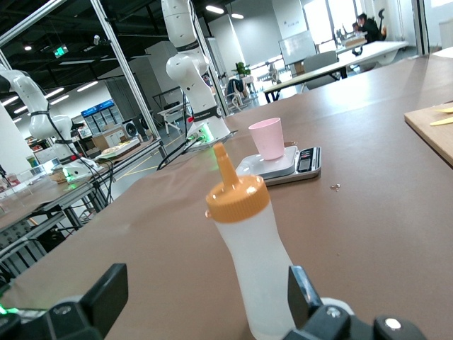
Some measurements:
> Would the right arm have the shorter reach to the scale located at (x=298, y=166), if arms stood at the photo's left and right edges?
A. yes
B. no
A
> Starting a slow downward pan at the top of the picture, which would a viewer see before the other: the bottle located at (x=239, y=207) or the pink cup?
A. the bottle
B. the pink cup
B
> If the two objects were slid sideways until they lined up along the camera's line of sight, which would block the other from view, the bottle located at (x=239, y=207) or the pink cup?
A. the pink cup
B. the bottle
B
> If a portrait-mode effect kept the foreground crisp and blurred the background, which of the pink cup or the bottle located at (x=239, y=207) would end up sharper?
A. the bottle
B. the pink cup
A
